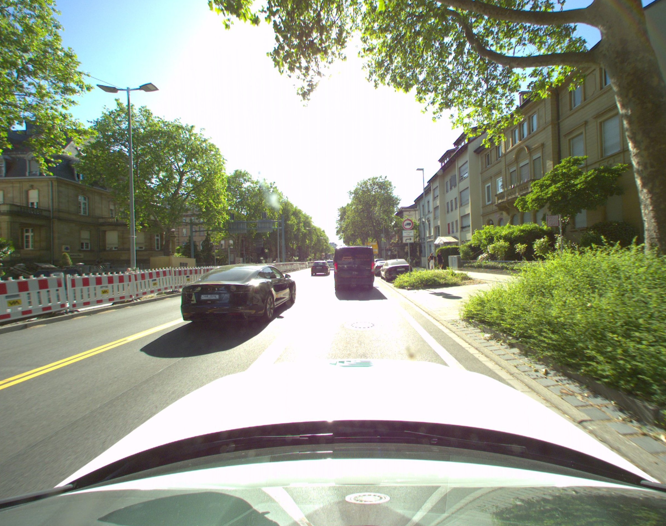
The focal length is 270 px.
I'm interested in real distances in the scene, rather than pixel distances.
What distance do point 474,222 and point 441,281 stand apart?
17.9 metres

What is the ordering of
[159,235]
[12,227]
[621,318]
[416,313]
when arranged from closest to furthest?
[621,318], [416,313], [12,227], [159,235]

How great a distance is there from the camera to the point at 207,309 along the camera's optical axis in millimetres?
5561

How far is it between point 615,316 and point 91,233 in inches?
1750

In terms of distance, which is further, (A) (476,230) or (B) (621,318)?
(A) (476,230)

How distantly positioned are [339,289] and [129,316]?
8.49m

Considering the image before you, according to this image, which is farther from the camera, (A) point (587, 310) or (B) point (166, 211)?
(B) point (166, 211)

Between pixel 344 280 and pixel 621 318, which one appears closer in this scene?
pixel 621 318

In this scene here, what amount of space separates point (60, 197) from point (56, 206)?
42.3 inches

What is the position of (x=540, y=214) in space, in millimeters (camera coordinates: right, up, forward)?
(14649, 3326, 17931)

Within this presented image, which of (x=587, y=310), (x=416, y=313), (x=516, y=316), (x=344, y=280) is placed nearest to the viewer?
(x=587, y=310)

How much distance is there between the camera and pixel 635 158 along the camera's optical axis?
4328mm

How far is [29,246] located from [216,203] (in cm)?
2019

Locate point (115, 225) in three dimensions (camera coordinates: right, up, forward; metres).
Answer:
(-26.40, 4.55, 34.35)

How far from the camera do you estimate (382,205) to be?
164 feet

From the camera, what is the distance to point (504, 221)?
21869mm

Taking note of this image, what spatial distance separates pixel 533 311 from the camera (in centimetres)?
371

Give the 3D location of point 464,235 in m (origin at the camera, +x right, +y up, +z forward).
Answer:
(14.83, 3.10, 29.18)

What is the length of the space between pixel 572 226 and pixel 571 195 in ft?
15.3

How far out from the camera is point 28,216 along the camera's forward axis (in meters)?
27.9

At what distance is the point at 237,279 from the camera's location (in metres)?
6.07

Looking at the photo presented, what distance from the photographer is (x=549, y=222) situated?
39.2 feet

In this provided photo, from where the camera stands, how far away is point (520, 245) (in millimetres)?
17029
